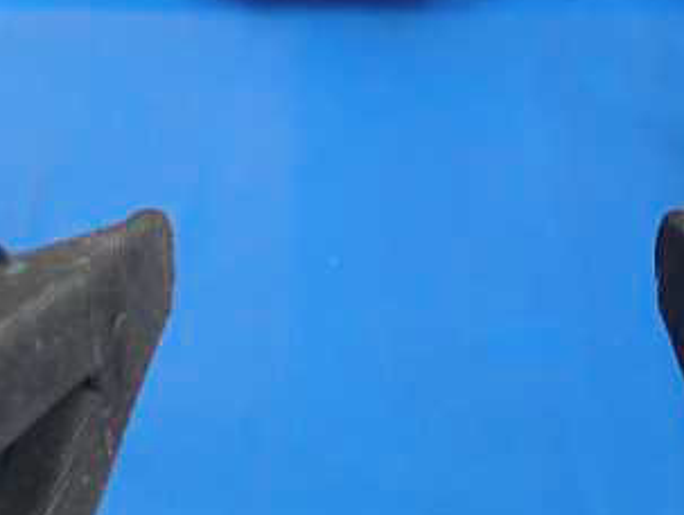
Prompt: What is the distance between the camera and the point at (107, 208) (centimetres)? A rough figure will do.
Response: The depth is 51 cm.

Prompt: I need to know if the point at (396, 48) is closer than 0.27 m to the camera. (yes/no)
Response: no

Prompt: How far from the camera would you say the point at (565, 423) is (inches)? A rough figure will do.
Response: Estimated at 18 in.

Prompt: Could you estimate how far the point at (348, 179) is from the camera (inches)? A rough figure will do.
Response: 20 in.

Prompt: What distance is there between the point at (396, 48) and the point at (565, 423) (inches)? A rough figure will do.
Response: ~7 in

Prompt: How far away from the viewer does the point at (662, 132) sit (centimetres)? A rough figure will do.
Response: 54 cm.

